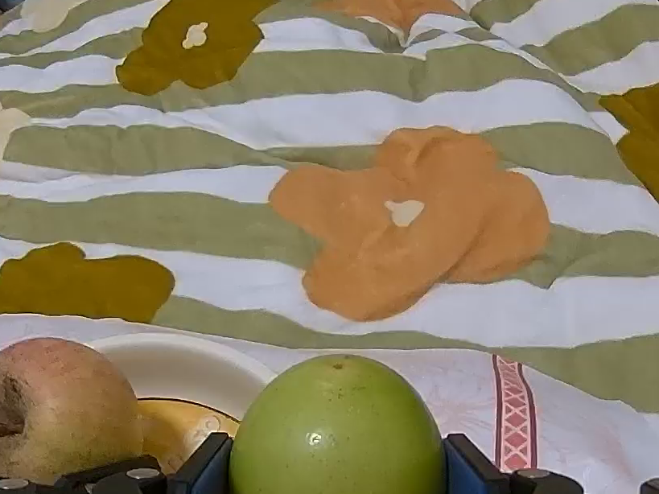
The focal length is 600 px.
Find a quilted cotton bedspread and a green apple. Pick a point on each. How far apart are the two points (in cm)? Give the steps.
Quilted cotton bedspread: at (492, 151), depth ≈ 60.8 cm
Green apple: at (335, 456), depth ≈ 11.5 cm
Difference across the image ≈ 25.3 cm
Depth difference = 60.8 - 11.5 = 49.3 cm
Distance = √(difference across the image² + depth difference²) = √(25.3² + 49.3²) = 55.4 cm
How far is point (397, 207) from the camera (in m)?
0.592
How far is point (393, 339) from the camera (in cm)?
51.4
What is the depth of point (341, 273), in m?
0.558
